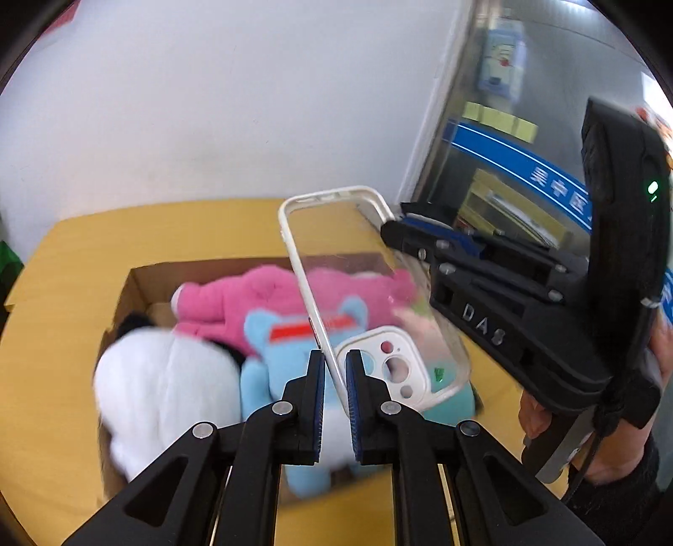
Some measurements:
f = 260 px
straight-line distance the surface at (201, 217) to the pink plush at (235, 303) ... 47.2 cm
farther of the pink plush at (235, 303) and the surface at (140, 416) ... The pink plush at (235, 303)
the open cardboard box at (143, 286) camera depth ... 35.1 cm
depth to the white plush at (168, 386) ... 17.6 cm
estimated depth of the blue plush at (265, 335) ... 23.1 cm
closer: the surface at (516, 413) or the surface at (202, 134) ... The surface at (516, 413)
